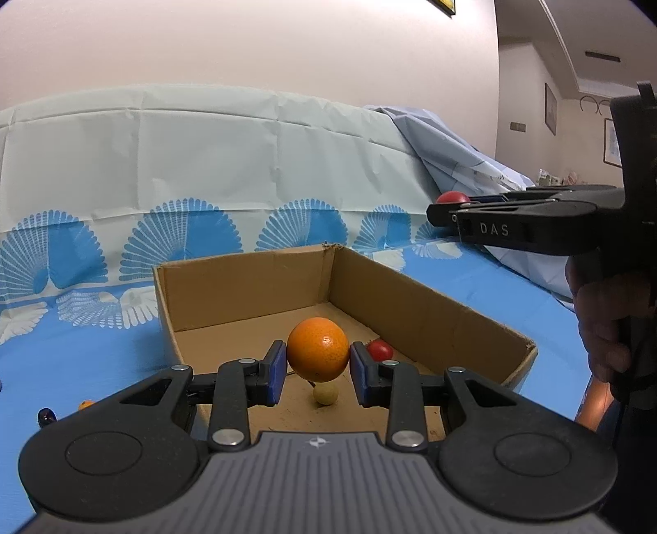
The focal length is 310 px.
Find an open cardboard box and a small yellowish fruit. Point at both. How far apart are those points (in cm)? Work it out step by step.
Open cardboard box: pixel (423, 304), depth ≈ 36.3 cm
Small yellowish fruit: pixel (325, 394), depth ≈ 30.4 cm
Offset in the image plane ≈ 15.1 cm
Depth offset = 36.3 − 30.4 = 5.9 cm
Distance = √(offset in the image plane² + depth offset²) = √(15.1² + 5.9²) = 16.2 cm
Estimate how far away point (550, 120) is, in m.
2.431
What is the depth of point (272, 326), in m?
0.441
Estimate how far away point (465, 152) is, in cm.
88.6
